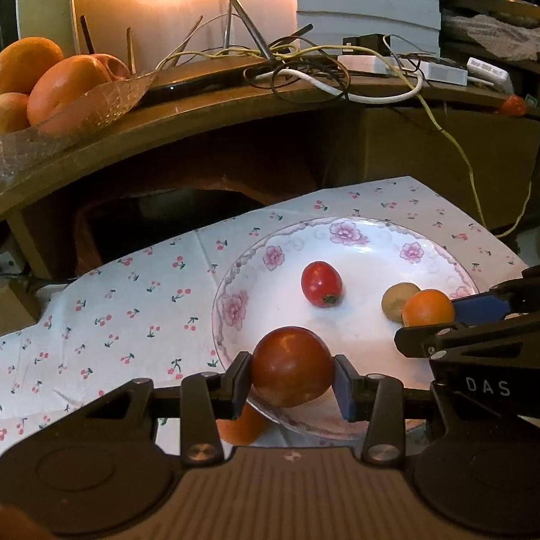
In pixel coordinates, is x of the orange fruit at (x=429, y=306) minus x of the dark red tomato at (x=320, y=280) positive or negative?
Positive
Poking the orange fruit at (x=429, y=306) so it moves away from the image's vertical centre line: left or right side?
Left
